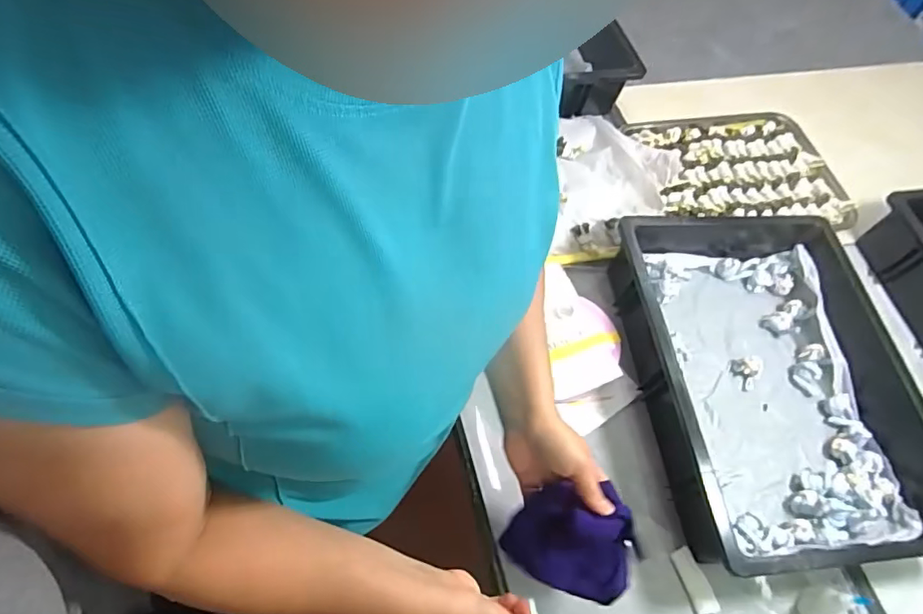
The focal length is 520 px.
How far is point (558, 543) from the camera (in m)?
0.490
